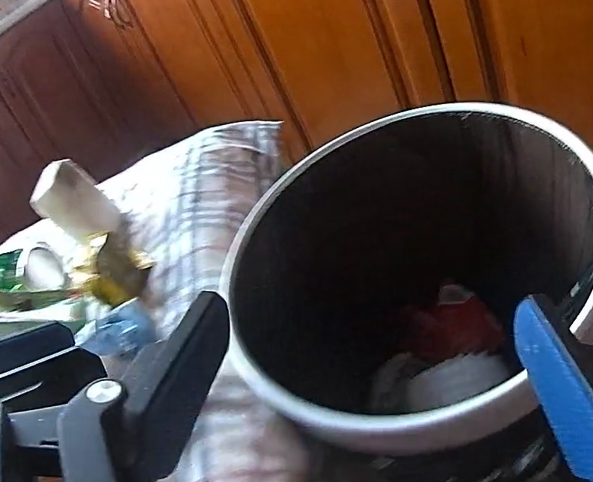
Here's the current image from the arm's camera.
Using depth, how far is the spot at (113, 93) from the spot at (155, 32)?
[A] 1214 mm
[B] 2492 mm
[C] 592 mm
C
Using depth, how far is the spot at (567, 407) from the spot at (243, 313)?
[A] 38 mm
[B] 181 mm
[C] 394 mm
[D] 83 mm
B
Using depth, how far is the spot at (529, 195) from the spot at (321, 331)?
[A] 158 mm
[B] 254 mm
A
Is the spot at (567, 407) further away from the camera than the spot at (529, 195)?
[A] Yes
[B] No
B
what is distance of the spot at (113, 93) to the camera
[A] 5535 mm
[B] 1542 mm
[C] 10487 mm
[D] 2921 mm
B
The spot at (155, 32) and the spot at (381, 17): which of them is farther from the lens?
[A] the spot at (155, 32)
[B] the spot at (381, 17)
A
